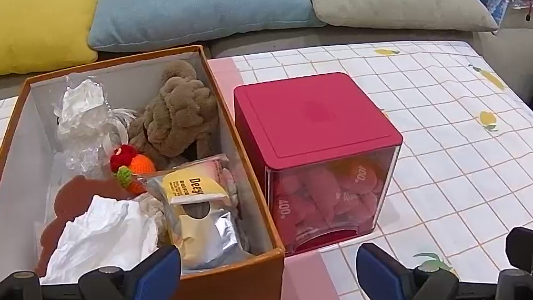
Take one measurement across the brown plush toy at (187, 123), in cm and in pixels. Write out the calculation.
Physical size ≈ 7.1 cm
Edge pixels: (150, 101), (211, 138)
Size in the image = √((211 − 150)² + (138 − 101)²) = 71 px
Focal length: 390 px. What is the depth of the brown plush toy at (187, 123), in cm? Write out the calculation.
Depth = focal length × physical size / size in the image = 390 × 7.1 / 71 = 39.0 cm
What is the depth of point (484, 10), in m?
0.75
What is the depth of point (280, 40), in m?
0.72
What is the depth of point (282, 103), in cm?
33.7
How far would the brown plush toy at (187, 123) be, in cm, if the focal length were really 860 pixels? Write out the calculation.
Depth = focal length × physical size / size in the image = 860 × 7.1 / 71 = 86.0 cm
